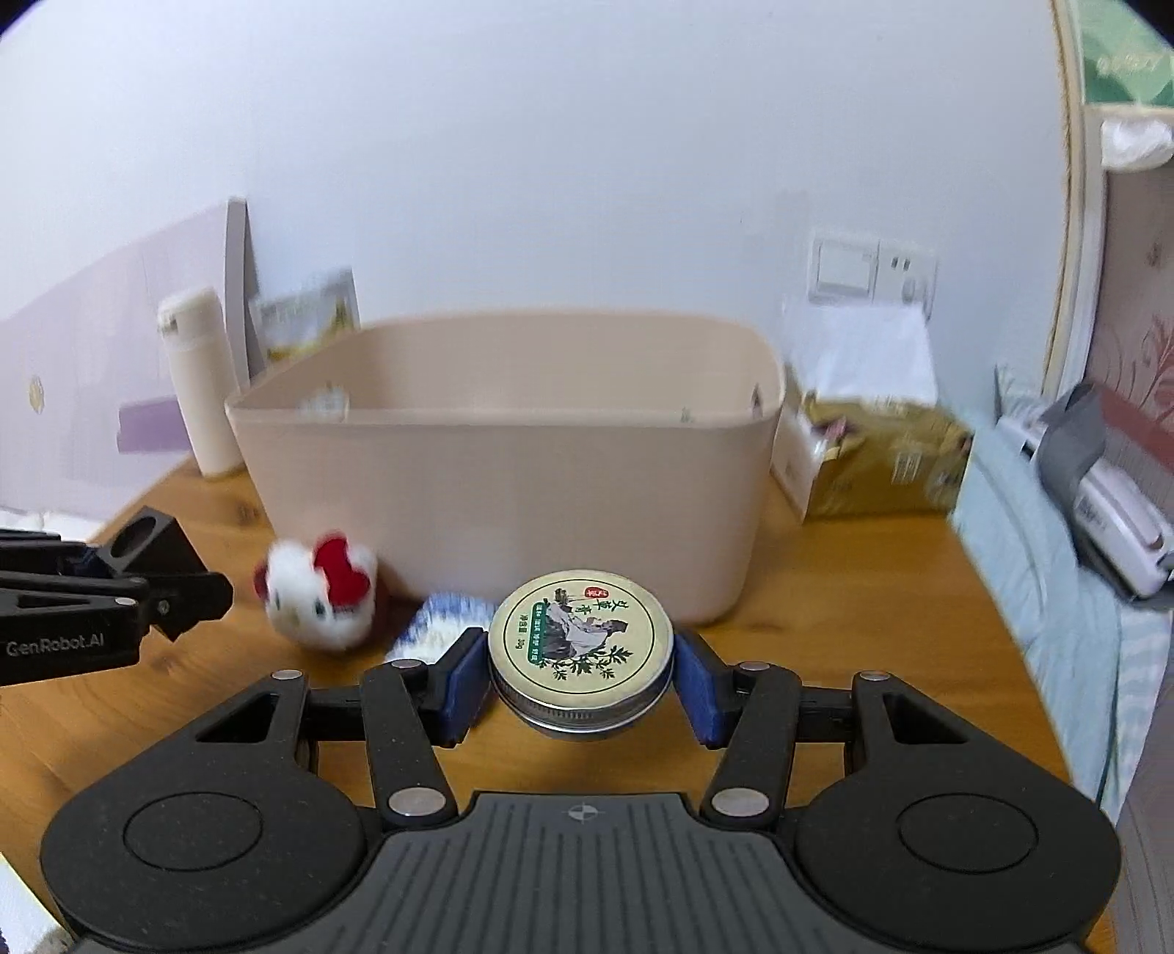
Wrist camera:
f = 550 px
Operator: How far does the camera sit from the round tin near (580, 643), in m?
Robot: 0.130
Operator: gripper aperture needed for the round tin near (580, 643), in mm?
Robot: 44
